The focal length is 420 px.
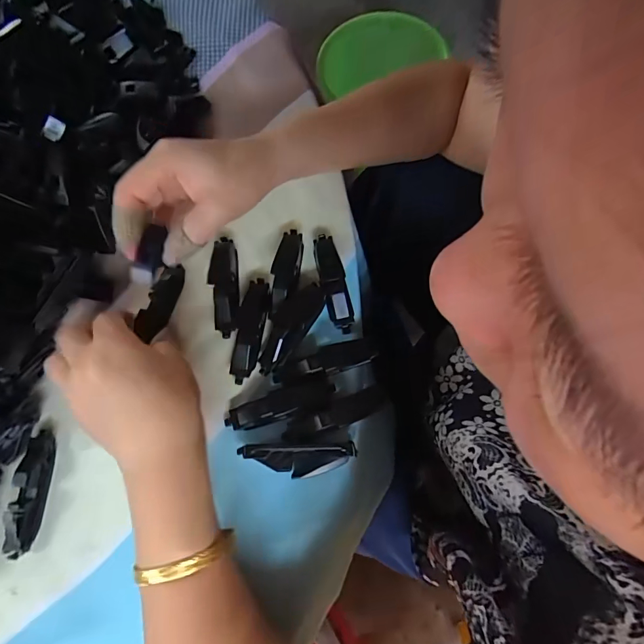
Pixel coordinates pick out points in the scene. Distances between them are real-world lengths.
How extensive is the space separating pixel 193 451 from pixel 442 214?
0.330 m

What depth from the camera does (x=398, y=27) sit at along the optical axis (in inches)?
44.43

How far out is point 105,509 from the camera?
29.4cm

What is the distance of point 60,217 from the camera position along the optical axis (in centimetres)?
32.3

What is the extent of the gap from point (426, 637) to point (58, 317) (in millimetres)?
1078

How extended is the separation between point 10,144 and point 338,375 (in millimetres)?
303

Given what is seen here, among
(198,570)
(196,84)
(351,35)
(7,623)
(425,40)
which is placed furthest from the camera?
(425,40)

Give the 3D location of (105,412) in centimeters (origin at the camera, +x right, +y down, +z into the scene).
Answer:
(-12.5, 5.2, 23.9)

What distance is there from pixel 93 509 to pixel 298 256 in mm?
238

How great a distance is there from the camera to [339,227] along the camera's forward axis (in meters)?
0.351

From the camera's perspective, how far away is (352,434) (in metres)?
0.303

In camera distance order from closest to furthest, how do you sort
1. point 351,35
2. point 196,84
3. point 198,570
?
point 198,570 → point 196,84 → point 351,35

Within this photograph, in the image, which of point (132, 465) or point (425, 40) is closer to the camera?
point (132, 465)

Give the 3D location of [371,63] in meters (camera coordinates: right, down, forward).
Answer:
(0.142, -0.740, 1.192)

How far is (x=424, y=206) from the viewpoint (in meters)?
0.429

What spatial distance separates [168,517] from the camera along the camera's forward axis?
8.68 inches

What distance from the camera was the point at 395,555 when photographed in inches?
16.42

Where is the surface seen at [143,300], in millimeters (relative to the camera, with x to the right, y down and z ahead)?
(-143, -18, 333)

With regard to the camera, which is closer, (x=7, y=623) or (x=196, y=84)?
(x=7, y=623)

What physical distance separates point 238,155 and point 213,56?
0.187m

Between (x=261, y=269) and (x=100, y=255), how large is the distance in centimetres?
13.6

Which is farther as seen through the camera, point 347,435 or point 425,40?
point 425,40

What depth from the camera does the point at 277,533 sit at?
279 mm
